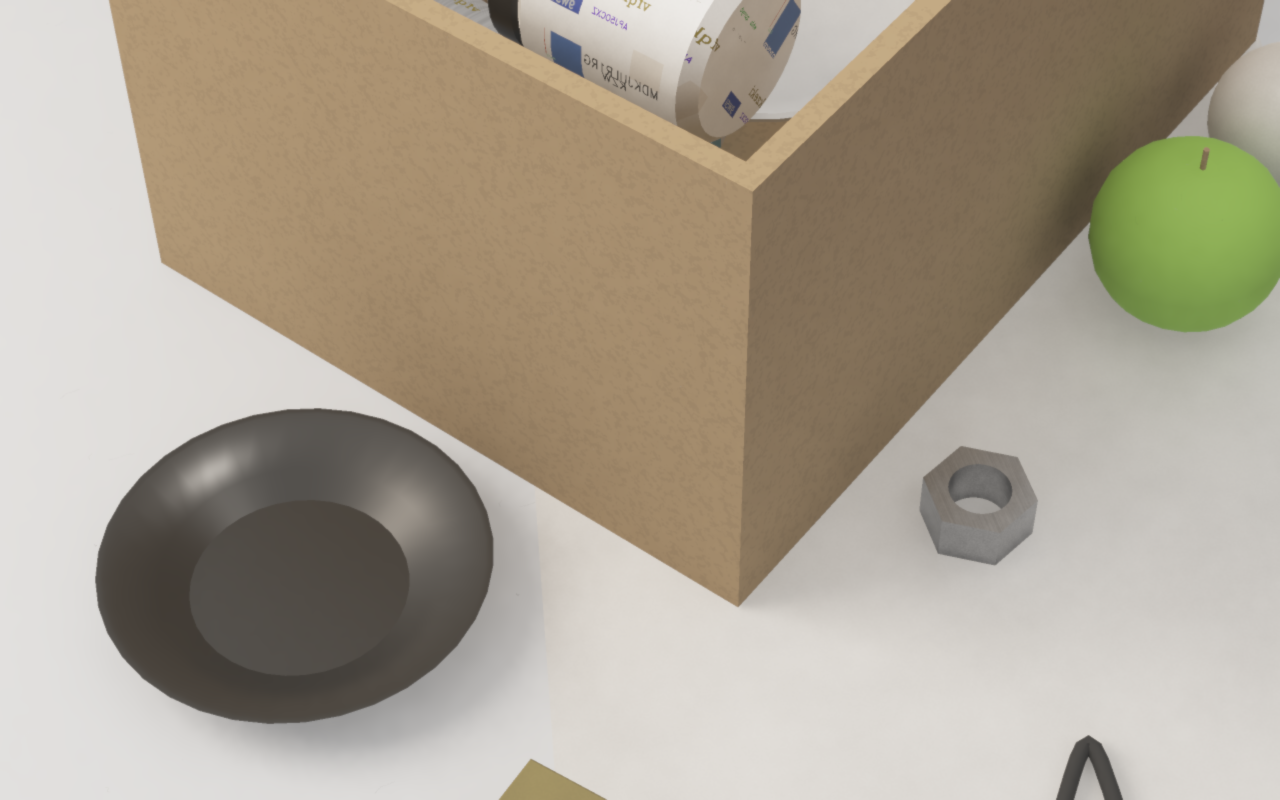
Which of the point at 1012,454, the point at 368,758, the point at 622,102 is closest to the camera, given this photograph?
the point at 622,102

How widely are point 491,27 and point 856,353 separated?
0.205 m

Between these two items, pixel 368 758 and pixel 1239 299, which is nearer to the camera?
pixel 368 758

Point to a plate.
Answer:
(294, 565)

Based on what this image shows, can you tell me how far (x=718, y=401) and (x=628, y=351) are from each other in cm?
3.9

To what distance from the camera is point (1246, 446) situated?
1078 millimetres

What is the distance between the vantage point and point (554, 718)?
39.19 inches

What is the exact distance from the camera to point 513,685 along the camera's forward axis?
1006 millimetres

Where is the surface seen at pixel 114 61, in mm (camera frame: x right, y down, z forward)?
(-238, -153, 1232)

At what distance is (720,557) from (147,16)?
0.297m

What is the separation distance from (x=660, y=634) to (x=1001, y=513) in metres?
0.137

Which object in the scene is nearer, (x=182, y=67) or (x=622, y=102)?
(x=622, y=102)

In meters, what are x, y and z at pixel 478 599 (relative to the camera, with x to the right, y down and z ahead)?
(-0.060, 0.074, 1.006)

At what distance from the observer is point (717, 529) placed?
1002 millimetres

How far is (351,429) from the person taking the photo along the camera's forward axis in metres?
1.063

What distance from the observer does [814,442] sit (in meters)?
1.012

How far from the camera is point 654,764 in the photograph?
38.66 inches

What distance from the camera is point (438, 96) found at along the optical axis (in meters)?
0.939
